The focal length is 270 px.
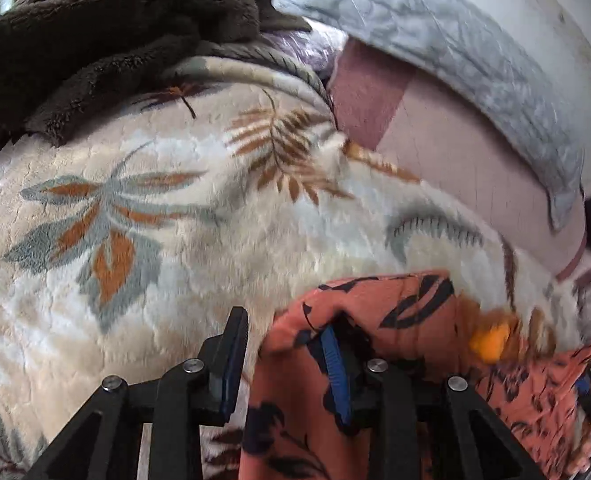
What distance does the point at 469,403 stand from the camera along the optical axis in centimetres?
5.8

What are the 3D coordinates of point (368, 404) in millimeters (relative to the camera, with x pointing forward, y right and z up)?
(66, 21, -47)

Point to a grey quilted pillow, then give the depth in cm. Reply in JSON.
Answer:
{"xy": [452, 55], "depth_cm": 23.6}

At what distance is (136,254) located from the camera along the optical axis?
146 millimetres

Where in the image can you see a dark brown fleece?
(74, 41)

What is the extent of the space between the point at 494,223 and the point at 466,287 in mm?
261

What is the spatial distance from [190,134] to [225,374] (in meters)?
0.22

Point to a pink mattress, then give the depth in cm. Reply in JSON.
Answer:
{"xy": [452, 152], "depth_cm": 36.7}

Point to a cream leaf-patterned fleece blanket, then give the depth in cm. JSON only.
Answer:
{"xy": [159, 224], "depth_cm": 16.4}

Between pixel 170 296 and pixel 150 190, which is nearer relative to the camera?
pixel 170 296

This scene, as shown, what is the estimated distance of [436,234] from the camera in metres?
0.30

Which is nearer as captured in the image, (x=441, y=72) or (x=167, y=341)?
(x=167, y=341)

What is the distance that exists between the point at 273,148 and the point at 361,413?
0.23 meters

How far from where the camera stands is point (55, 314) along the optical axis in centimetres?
10.4

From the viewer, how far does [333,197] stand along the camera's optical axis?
0.855 ft

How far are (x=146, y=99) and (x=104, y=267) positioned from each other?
20.1 centimetres

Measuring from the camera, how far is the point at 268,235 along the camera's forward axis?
0.663 ft

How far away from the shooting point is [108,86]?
0.19 m

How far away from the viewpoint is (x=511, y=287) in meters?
0.31

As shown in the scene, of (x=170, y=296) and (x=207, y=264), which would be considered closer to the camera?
(x=170, y=296)

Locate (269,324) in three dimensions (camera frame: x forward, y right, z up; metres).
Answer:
(0.164, -0.016, -0.052)
